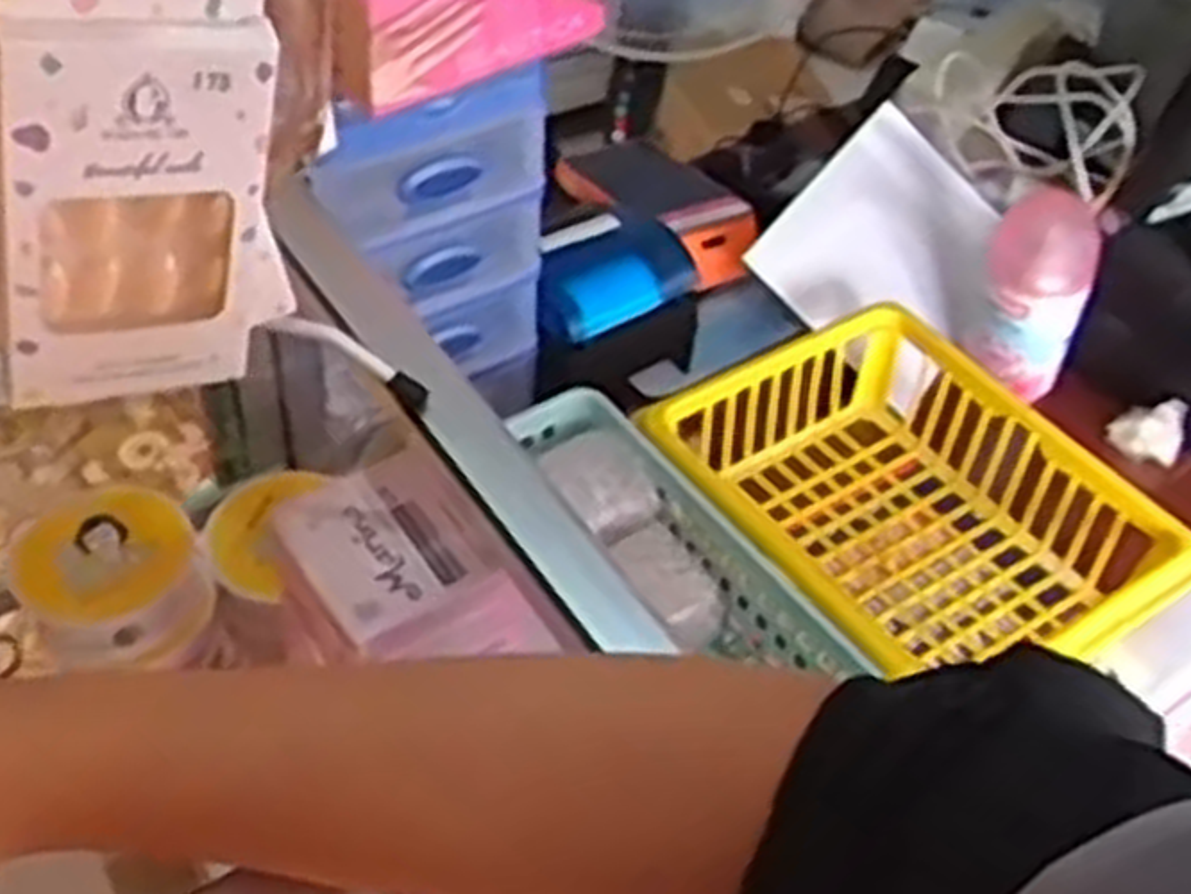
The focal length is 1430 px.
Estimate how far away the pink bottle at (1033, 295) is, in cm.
89.2
